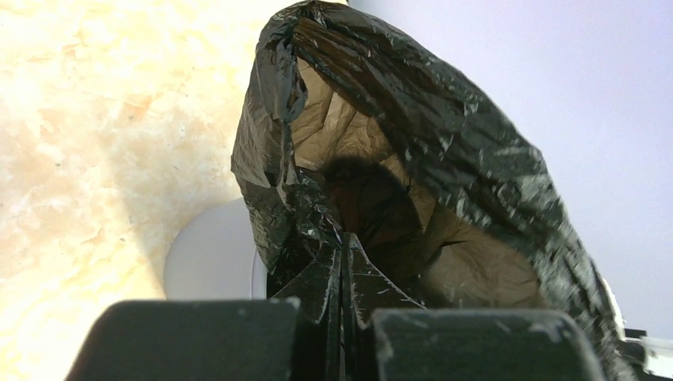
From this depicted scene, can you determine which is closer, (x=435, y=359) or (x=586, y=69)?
(x=435, y=359)

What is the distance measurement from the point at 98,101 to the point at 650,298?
39.26 inches

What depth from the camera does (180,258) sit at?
436mm

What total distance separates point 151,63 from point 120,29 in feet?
0.172

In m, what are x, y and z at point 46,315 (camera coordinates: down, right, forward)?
(0.134, -0.317, 0.363)

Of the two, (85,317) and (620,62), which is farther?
(620,62)

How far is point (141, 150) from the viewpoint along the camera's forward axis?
45.1 centimetres

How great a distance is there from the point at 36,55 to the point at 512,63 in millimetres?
776

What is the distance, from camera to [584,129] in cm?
66.0

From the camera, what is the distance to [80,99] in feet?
1.342

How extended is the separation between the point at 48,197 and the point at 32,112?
0.314 ft

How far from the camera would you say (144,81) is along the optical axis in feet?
1.524

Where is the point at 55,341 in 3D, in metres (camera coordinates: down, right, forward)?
(0.163, -0.309, 0.365)

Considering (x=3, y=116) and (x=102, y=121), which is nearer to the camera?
(x=3, y=116)

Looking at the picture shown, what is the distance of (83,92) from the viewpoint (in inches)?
16.21

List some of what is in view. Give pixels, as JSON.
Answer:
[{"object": "bag", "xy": [413, 119]}]

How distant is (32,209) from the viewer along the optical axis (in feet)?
1.201

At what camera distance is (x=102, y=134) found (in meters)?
0.421
